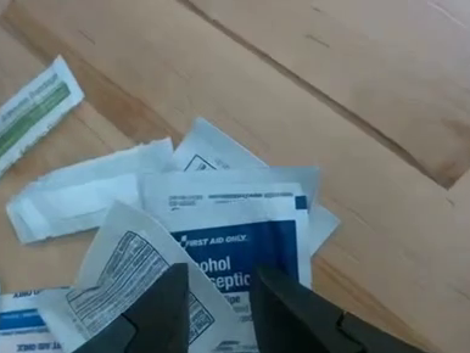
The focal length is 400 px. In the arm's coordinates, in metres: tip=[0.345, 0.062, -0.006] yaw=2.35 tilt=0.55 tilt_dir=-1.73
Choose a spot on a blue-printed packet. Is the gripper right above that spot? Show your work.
Blue-printed packet: pixel (242, 231)
Spot straight below the gripper: (231, 284)
Error right in the image ≈ 0.003 m
Error up in the image ≈ 0.014 m
Image right, in the arm's axes = (cos(yaw), sin(yaw)) = (cos(2.35), sin(2.35)) = (-0.703, 0.711)
Image up, in the arm's axes = (-sin(yaw), cos(yaw)) = (-0.711, -0.703)
Move = error right × image right + error up × image up = 0.003 × (-0.703, 0.711) + 0.014 × (-0.711, -0.703) = (-0.012, -0.008) m
Goal = tip + move = (0.345, 0.062) + (-0.012, -0.008) = (0.333, 0.054) m
Length of the move = √((-0.012)² + (-0.008)²) = 0.014 m
Lined up (within 0.02 m)? 0.014 < 0.02, so yes
